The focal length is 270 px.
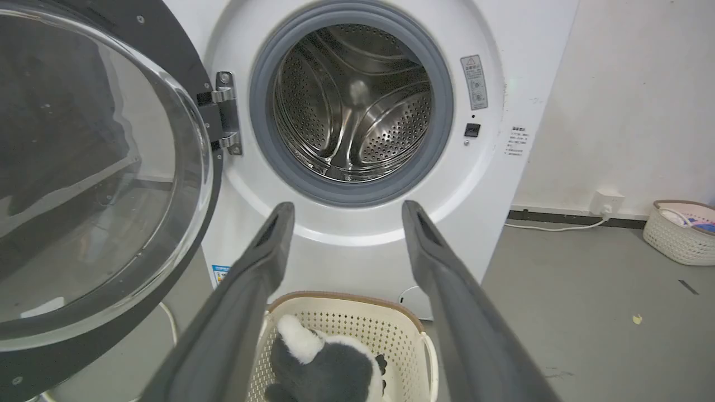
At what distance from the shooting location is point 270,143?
48.9 cm

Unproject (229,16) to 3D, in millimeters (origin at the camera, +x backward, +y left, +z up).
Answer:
(-396, 186, 267)

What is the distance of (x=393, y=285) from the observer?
23.58 inches

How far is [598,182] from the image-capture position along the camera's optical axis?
39.88 inches

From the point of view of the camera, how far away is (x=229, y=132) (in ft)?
1.570

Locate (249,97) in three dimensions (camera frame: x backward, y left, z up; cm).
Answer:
(-45.6, 17.8, 16.4)

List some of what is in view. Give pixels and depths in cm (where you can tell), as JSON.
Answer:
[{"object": "steel drum", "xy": [351, 106]}, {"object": "metal hinge", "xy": [226, 111], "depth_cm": 46.1}, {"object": "grey rubber ring", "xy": [262, 140]}]

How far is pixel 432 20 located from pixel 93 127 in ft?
1.484

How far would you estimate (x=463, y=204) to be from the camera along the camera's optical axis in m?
0.493

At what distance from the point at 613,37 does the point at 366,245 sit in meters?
1.012

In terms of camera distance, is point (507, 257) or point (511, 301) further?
point (507, 257)

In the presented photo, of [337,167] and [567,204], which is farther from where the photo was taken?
[567,204]

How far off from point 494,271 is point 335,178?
0.625 metres

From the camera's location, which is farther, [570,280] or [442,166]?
[570,280]

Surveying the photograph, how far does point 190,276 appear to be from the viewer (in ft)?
2.501

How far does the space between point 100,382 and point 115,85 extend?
23.37 inches

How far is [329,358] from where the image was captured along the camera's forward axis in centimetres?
46.2

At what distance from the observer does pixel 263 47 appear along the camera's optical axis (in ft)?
1.385
